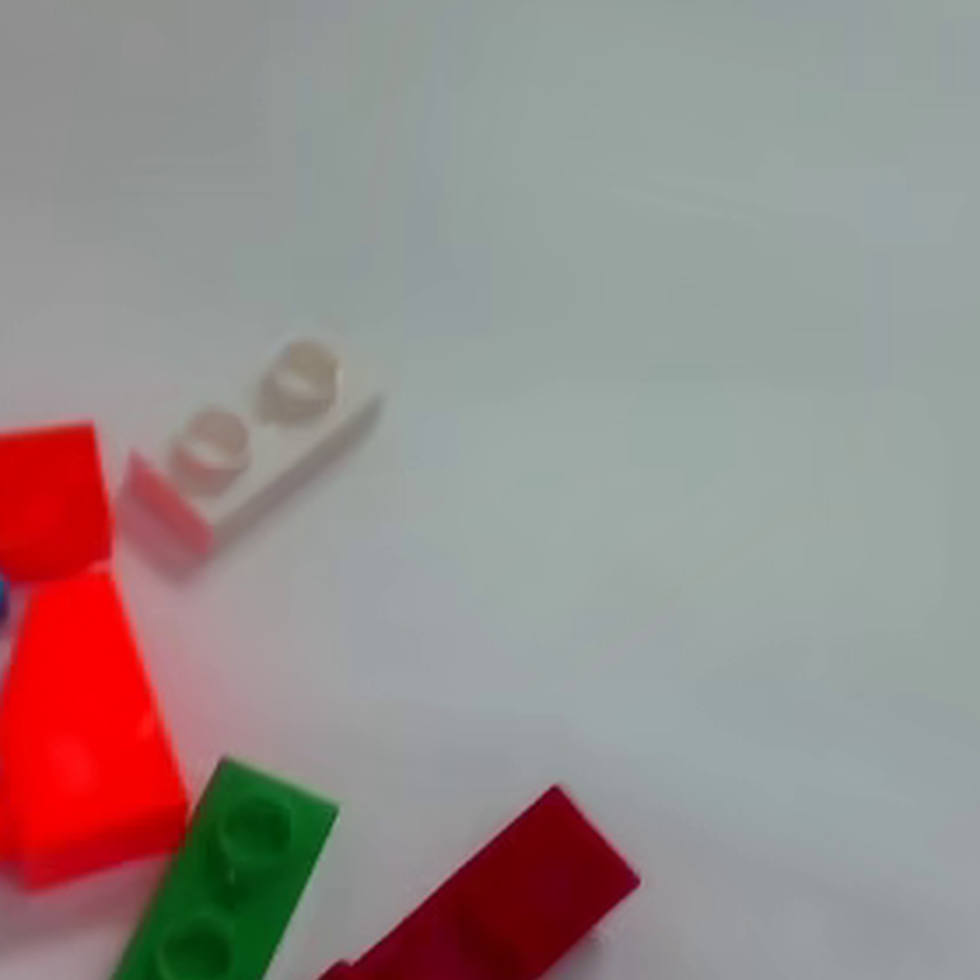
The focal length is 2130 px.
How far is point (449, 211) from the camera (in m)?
0.31
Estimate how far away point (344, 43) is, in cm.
31.7
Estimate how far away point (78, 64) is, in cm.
30.6
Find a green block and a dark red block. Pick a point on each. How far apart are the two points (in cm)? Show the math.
Green block: at (215, 897), depth ≈ 24.2 cm
Dark red block: at (439, 971), depth ≈ 24.3 cm
Gap across the image ≈ 2.7 cm
Depth gap = 24.3 - 24.2 = 0.1 cm
Total distance = √(gap across the image² + depth gap²) = √(2.7² + 0.1²) = 2.7 cm
